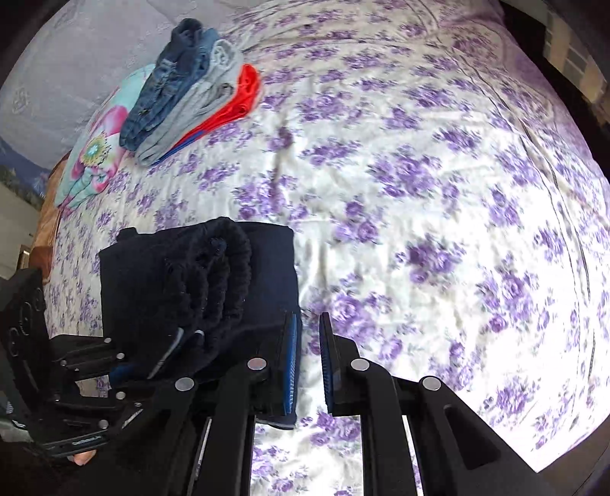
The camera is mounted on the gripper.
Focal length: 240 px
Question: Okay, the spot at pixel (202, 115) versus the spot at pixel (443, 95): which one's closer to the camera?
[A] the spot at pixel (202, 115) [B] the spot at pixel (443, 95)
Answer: [B]

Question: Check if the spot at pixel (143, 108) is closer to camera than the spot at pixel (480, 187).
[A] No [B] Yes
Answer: [A]

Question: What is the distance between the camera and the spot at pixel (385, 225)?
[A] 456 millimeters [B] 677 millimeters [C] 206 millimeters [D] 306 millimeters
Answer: [C]

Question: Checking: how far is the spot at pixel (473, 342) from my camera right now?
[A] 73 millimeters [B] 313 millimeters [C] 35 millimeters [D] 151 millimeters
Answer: [D]

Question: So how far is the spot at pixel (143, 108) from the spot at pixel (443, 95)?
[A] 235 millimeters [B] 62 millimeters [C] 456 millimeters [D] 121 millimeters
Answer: [C]

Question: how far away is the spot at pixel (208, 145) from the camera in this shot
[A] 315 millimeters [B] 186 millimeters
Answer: [A]

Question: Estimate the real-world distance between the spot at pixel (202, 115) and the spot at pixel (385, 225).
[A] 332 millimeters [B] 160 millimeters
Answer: [A]

